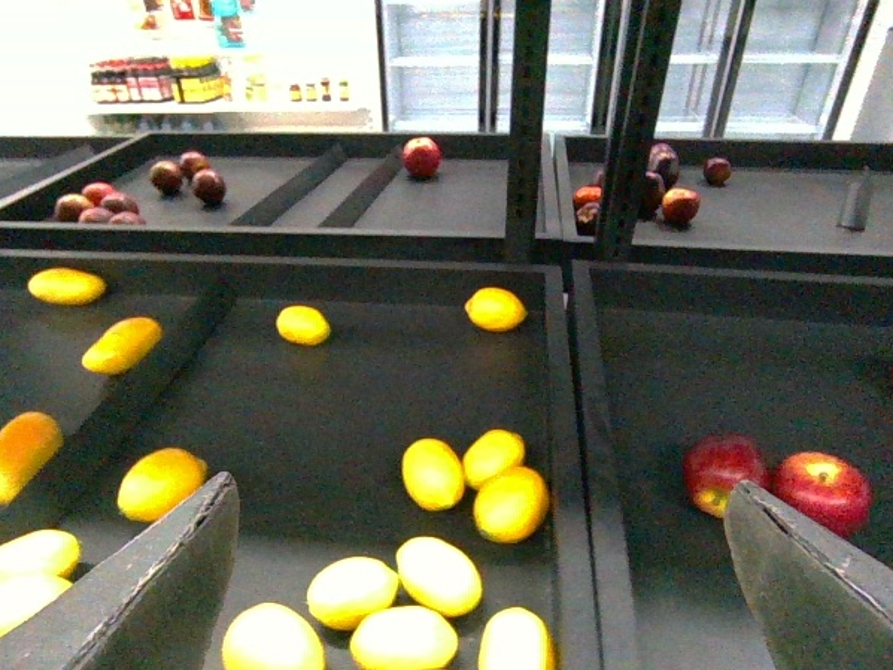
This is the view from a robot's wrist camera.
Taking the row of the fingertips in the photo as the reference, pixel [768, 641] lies below it.
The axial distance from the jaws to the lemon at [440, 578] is 260 millimeters.
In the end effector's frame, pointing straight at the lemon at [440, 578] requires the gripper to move down.
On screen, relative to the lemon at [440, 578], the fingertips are higher.
